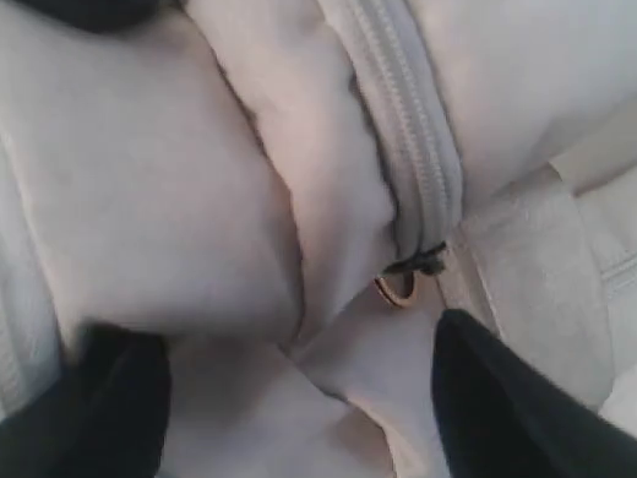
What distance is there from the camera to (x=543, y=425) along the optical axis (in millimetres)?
80

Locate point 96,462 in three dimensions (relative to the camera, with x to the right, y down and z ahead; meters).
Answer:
(-0.030, 0.030, 0.082)

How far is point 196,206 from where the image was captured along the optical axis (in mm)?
105

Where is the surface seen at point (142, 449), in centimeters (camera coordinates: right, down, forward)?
(-2.9, 3.5, 10.3)

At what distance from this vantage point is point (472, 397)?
100mm

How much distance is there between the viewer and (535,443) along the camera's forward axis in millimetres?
78

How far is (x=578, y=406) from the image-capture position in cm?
8.6

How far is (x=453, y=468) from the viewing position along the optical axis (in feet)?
0.36

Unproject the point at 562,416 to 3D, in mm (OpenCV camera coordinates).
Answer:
(32, 23, 83)

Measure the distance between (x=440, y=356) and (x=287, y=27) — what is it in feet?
0.22

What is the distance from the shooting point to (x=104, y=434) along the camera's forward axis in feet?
0.28

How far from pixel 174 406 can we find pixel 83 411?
1.59 inches

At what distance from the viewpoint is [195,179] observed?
105 millimetres

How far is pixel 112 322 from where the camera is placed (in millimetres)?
105
